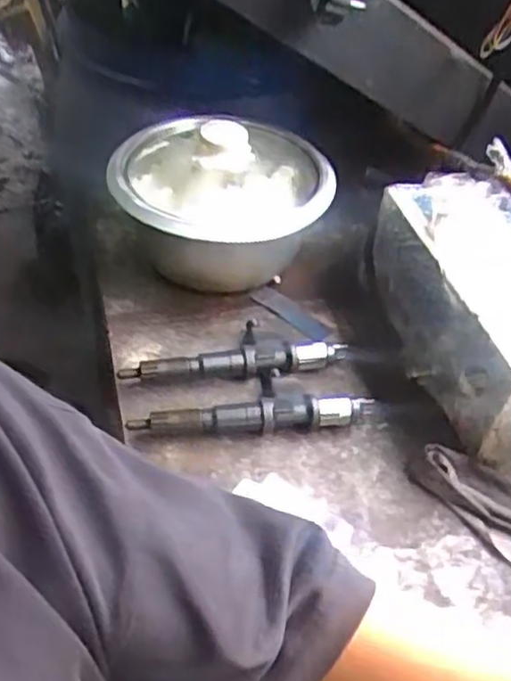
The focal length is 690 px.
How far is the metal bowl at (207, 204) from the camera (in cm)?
70.2
